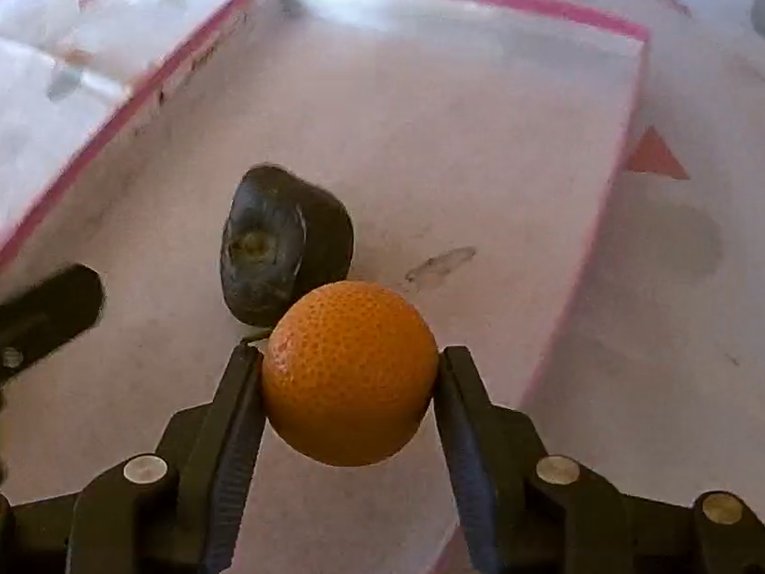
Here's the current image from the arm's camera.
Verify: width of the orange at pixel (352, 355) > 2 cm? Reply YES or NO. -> YES
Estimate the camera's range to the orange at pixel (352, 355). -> 10.4 cm
